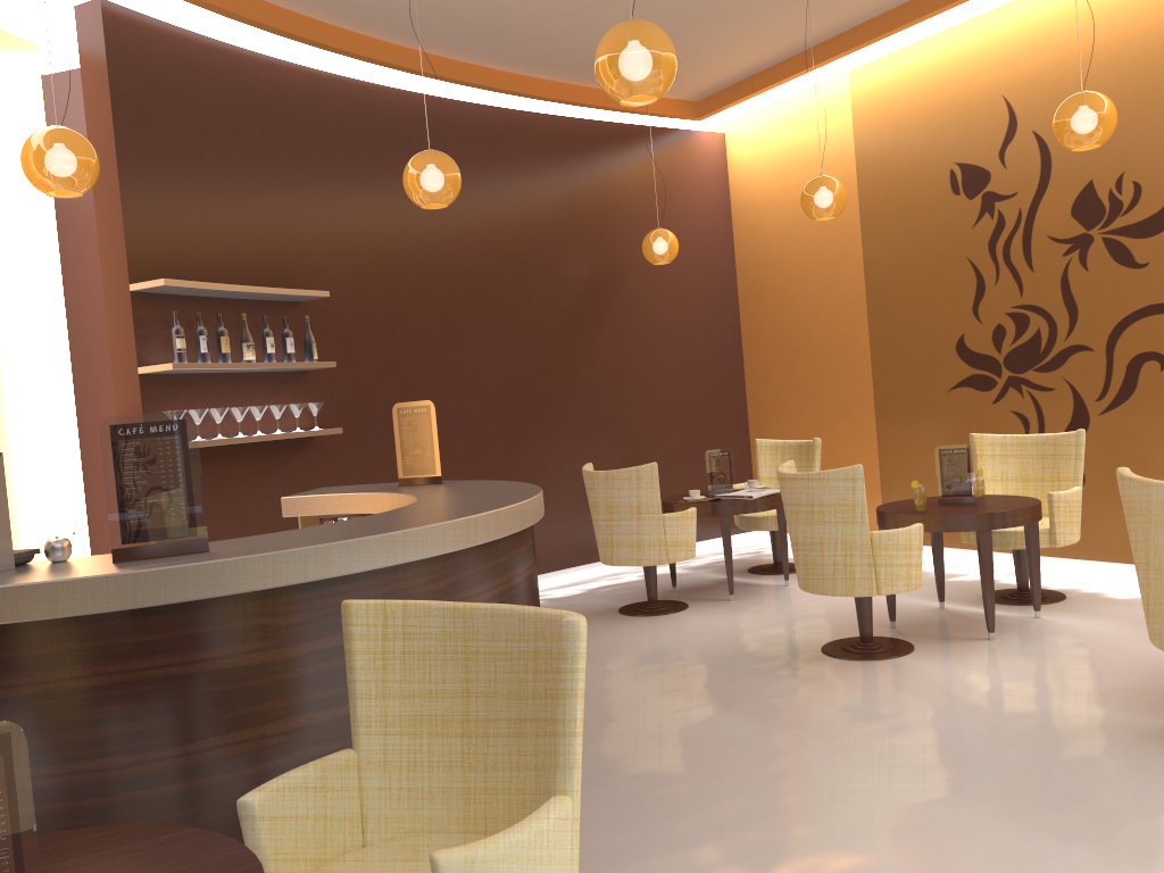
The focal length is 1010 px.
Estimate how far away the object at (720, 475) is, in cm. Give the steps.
Edge pixels: (717, 449), (721, 493)
True size ≈ 32.3 cm
Apparent size = √((721 − 717)² + (493 − 449)²) = 44 px
Distance from the camera = focal length × true size ÷ apparent size = 1010 × 32.3 ÷ 44 = 741.4 cm
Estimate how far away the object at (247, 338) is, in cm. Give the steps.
Edge pixels: (244, 313), (248, 363)
True size ≈ 29.6 cm
Apparent size = √((248 − 244)² + (363 − 313)²) = 50 px
Distance from the camera = focal length × true size ÷ apparent size = 1010 × 29.6 ÷ 50 = 597.9 cm
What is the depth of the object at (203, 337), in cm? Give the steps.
Edge pixels: (199, 313), (203, 363)
True size ≈ 28.4 cm
Apparent size = √((203 − 199)² + (363 − 313)²) = 50 px
Distance from the camera = focal length × true size ÷ apparent size = 1010 × 28.4 ÷ 50 = 573.7 cm
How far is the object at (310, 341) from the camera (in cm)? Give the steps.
Edge pixels: (307, 315), (309, 362)
True size ≈ 30.1 cm
Apparent size = √((309 − 307)² + (362 − 315)²) = 47 px
Distance from the camera = focal length × true size ÷ apparent size = 1010 × 30.1 ÷ 47 = 646.8 cm
